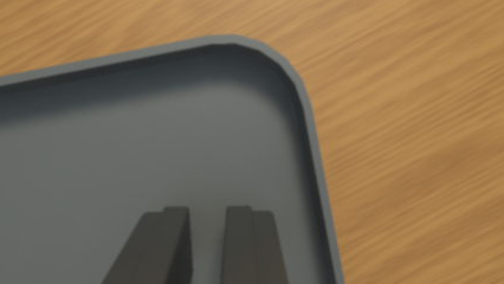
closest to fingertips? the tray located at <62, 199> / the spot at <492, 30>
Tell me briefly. The tray located at <62, 199> is nearer.
